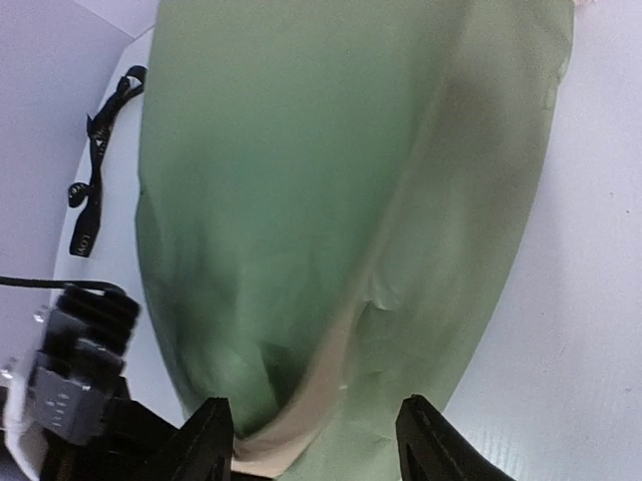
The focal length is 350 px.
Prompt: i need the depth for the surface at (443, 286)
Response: Roughly 17.5 centimetres

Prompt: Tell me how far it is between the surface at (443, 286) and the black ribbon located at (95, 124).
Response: Roughly 58.7 centimetres

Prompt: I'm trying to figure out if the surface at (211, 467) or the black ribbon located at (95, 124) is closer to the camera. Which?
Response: The surface at (211, 467)

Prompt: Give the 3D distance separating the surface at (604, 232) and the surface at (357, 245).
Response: Roughly 14.0 centimetres

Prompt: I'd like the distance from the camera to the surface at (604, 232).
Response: Roughly 13.3 centimetres

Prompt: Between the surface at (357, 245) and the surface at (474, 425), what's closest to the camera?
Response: The surface at (474, 425)

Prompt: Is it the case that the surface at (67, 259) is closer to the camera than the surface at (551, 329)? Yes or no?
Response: No

